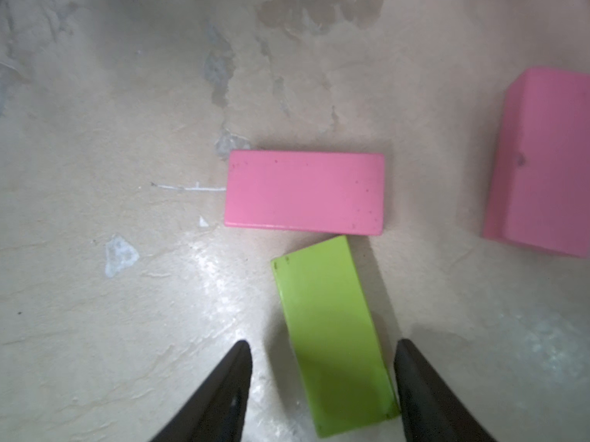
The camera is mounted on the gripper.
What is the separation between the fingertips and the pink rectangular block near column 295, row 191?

About 5.9 cm straight-line.

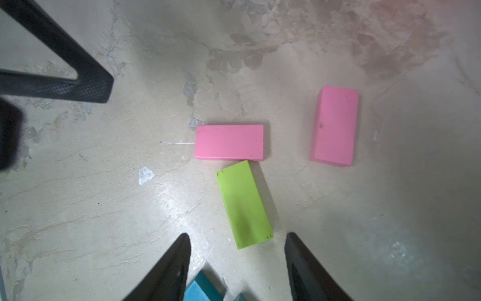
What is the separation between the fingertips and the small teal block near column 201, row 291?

About 6.9 cm straight-line.

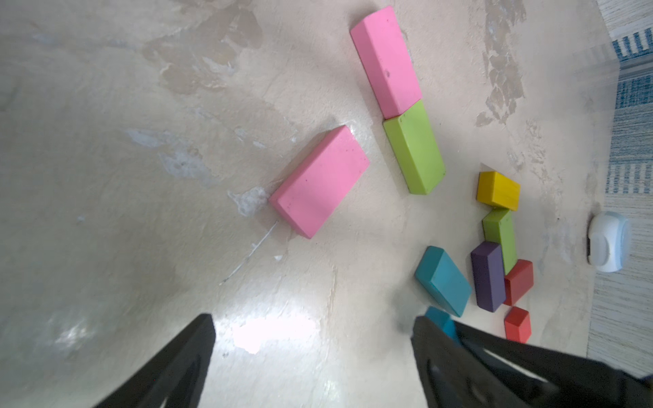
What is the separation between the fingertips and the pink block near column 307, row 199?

About 5.6 cm straight-line.

